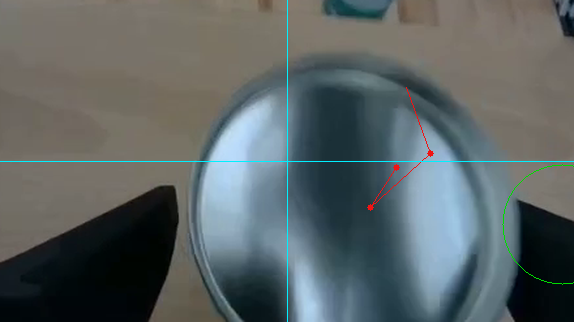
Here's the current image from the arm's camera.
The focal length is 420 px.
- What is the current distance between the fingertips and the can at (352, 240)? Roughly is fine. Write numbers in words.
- Thirty-two millimetres.
